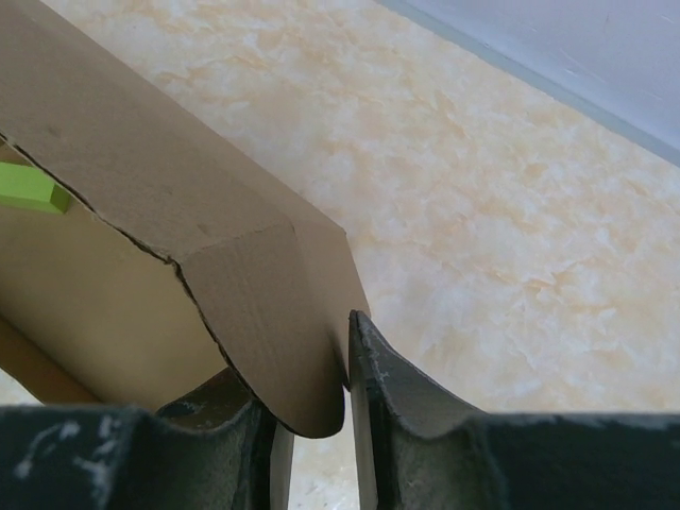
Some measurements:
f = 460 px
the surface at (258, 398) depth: 8.3 centimeters
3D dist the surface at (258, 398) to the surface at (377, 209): 30.1 centimeters
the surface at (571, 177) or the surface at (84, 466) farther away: the surface at (571, 177)
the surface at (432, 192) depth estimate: 38.5 centimeters
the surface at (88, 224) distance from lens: 34.2 centimeters
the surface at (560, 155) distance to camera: 41.1 centimeters
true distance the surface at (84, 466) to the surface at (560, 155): 44.9 centimeters
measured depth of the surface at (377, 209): 37.5 centimeters
